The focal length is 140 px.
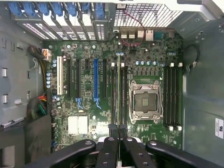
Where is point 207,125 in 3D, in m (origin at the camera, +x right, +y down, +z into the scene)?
(0.180, 0.075, 0.255)

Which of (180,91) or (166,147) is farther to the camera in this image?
(180,91)

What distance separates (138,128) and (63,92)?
7.81 inches

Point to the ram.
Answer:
(119, 95)

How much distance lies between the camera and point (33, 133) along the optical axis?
0.760 feet

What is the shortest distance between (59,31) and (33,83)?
0.117 metres

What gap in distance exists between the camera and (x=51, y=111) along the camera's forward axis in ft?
1.026

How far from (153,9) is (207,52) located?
0.131 meters

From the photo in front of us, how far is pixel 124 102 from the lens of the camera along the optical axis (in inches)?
12.92

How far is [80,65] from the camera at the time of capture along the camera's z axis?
32.4cm

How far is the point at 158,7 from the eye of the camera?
21.3 cm

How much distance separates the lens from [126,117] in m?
0.330

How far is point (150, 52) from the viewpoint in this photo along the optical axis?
13.00 inches

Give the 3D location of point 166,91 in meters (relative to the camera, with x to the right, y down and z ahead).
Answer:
(0.131, 0.013, 0.331)

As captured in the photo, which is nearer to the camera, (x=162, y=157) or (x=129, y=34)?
(x=162, y=157)

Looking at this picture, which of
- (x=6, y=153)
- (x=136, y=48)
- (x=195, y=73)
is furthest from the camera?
(x=136, y=48)

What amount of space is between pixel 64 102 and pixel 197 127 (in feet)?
0.977

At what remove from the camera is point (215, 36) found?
0.759 feet

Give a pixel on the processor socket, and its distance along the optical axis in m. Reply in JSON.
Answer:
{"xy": [145, 101], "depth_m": 0.329}
